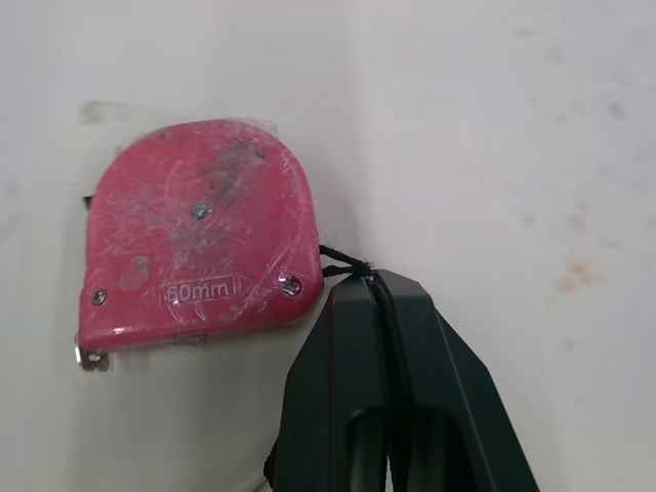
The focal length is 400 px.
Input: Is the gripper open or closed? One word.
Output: Closed
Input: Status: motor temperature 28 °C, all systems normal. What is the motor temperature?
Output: 28 °C
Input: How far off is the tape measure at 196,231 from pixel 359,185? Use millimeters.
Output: 50 millimeters
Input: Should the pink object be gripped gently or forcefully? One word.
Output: Gently
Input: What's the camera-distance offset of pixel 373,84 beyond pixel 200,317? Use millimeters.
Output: 51 millimeters
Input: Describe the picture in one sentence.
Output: A dark gripper holds the black cord of a worn pink tape measure against a white, slightly stained surface.
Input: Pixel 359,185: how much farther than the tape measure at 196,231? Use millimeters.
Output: 29 millimeters
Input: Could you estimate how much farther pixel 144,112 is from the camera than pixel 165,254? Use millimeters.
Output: 34 millimeters
